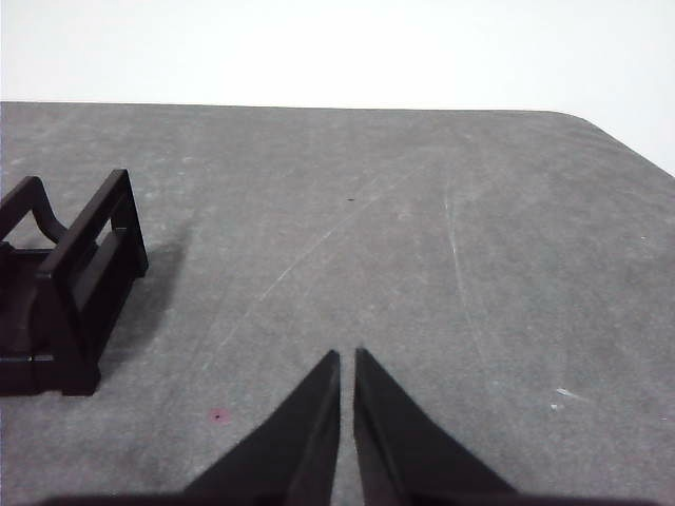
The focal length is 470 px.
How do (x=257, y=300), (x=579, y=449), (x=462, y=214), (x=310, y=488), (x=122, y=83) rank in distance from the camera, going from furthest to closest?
(x=122, y=83) → (x=462, y=214) → (x=257, y=300) → (x=579, y=449) → (x=310, y=488)

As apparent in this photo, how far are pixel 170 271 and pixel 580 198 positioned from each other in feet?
1.302

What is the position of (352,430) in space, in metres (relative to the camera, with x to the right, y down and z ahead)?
(0.003, 0.091, 0.243)

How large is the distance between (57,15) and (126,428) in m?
0.583

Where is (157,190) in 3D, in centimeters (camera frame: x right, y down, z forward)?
(-17.9, -5.8, 45.3)

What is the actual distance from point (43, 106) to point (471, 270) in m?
0.606

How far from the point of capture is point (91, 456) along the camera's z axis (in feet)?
0.736

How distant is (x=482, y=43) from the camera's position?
0.652 meters

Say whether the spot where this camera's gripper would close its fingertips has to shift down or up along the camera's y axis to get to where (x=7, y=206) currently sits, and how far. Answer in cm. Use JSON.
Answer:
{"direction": "up", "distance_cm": 5.6}

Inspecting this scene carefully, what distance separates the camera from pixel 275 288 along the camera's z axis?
33.7 cm

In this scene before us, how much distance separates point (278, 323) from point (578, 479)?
184mm

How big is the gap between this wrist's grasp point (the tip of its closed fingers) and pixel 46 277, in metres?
0.164

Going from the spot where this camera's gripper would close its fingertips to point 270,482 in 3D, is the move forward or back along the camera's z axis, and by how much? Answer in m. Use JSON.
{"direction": "back", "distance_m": 0.054}

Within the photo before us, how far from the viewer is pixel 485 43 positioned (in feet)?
2.138

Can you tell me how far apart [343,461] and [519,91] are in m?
0.623

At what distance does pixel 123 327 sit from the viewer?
0.977ft

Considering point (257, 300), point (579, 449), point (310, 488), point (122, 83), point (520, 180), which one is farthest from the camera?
point (122, 83)

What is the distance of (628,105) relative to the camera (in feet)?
2.329

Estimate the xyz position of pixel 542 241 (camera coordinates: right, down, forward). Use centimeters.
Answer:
(16.9, -0.8, 41.0)

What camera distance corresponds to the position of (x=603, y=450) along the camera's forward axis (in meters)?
0.241

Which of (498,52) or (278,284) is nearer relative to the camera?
(278,284)

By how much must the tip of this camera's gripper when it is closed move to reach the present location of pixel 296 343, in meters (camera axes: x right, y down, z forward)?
(-0.031, 0.027, 0.170)

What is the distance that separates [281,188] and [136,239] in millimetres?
171

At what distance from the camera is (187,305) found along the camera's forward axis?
0.318 metres

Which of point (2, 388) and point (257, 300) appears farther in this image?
point (257, 300)

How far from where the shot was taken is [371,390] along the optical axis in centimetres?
9.6

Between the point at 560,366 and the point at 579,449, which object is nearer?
the point at 579,449
